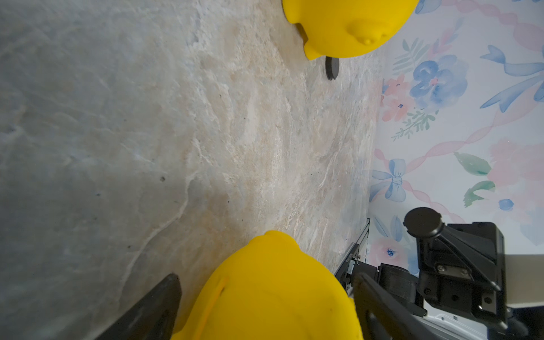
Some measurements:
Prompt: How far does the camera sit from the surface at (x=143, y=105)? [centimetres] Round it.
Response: 9

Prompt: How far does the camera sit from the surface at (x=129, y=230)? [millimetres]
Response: 92

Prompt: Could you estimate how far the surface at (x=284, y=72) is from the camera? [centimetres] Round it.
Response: 18

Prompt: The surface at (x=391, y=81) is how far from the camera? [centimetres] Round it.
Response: 64

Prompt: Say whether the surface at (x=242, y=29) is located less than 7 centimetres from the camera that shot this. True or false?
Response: false

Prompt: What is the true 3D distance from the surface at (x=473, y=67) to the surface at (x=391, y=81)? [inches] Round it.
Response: 8

